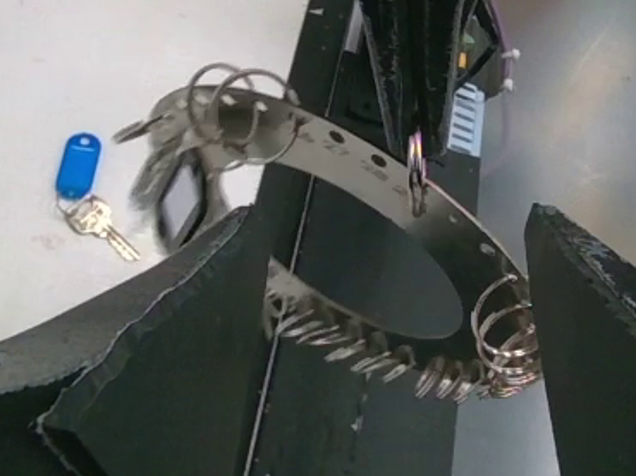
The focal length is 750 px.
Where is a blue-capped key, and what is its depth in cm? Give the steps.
Pixel: (81, 148)
Endpoints: (71, 197), (85, 132)
Size in the image = sqrt((85 - 71)^2 + (197 - 132)^2) = 66 px
Physical size: about 4.5 cm
Depth = focal length * physical size / size in the image = 750 * 4.5 / 66 = 51.1 cm
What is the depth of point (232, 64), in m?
0.570
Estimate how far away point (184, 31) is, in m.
0.567
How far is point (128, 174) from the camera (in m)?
0.499
